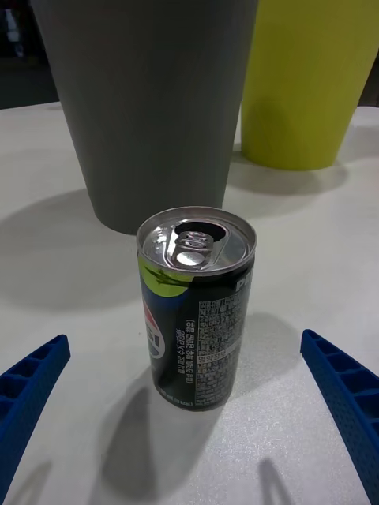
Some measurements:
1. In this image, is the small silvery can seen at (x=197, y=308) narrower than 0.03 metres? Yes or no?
no
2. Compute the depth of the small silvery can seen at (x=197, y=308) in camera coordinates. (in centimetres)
12.7 centimetres
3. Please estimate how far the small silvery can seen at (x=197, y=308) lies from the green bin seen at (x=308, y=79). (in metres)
0.386 metres
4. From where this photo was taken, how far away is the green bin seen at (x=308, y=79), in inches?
15.3 inches
